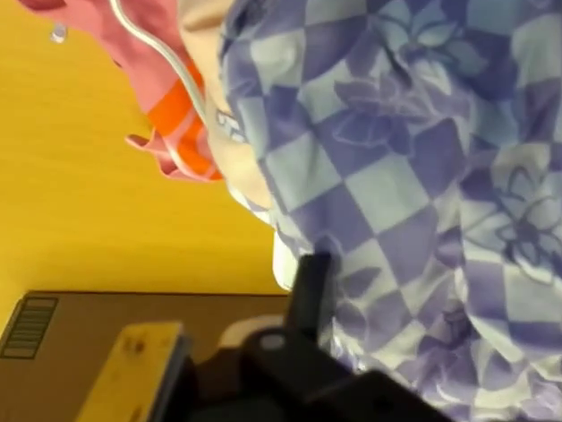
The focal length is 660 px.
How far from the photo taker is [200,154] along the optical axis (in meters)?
0.47

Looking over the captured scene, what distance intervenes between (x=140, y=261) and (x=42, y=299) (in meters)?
0.14

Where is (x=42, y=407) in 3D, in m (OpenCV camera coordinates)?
(-0.231, 0.195, 0.702)

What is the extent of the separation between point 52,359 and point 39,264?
102mm

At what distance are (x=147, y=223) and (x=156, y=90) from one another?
236 millimetres

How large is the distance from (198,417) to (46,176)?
0.57m

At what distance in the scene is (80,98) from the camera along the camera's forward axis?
21.86 inches

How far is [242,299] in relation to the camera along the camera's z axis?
2.446 feet

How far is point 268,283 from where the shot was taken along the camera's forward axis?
0.72m

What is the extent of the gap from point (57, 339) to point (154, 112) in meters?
0.38

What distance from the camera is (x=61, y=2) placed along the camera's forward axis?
0.45m

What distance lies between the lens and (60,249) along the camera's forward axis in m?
0.73

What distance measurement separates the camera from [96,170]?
24.49 inches

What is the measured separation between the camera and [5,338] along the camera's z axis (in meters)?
0.77

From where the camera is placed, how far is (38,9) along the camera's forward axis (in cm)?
45.9

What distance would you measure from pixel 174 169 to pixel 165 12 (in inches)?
5.78

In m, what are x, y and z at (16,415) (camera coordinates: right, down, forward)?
(-0.255, 0.201, 0.701)

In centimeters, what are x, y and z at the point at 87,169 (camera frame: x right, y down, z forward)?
(-16.8, -3.7, 62.2)
